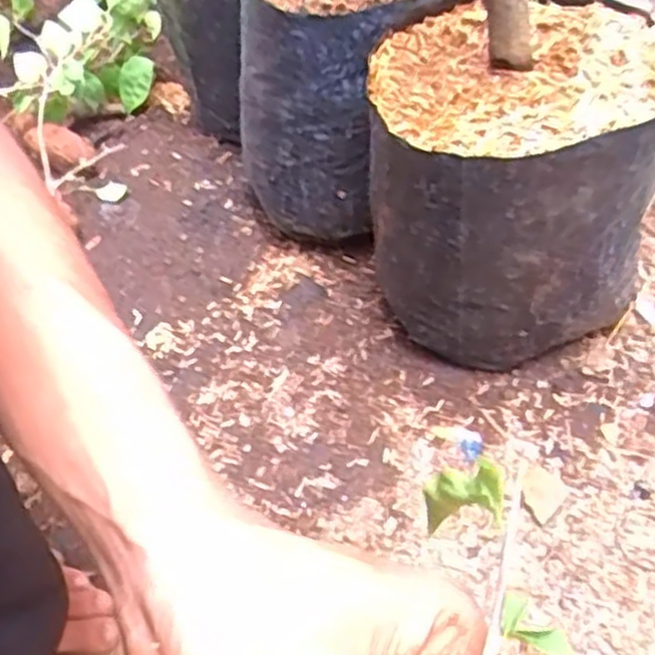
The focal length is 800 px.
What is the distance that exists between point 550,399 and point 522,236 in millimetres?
122

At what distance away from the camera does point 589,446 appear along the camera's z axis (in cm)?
46.2

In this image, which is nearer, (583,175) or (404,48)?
(583,175)

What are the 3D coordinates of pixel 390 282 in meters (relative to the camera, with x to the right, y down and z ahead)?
(0.038, -0.027, 0.483)

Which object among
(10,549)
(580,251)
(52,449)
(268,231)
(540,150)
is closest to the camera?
(52,449)

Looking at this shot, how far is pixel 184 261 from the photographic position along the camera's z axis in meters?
0.593

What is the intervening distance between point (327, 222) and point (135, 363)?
0.318m

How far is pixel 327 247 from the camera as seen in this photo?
1.923 ft

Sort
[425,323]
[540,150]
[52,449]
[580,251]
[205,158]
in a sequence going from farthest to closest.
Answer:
[205,158]
[425,323]
[580,251]
[540,150]
[52,449]

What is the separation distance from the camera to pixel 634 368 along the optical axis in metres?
0.493

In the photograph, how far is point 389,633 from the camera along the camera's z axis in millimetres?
191

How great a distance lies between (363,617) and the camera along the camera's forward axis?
0.623 ft

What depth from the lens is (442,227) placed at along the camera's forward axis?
0.411m

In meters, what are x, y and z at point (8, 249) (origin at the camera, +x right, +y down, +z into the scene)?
(-0.101, -0.025, 0.257)

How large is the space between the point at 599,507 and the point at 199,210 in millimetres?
373

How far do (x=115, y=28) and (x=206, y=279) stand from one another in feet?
0.894

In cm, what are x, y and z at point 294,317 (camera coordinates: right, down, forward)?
(-2.3, -0.7, 54.9)

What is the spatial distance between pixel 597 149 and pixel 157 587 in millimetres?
289

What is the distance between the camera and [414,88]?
0.430 meters

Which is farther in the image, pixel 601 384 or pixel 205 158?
pixel 205 158

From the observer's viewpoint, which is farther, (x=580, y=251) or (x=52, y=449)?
(x=580, y=251)

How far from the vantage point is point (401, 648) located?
0.628 feet

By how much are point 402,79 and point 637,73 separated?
0.120 meters
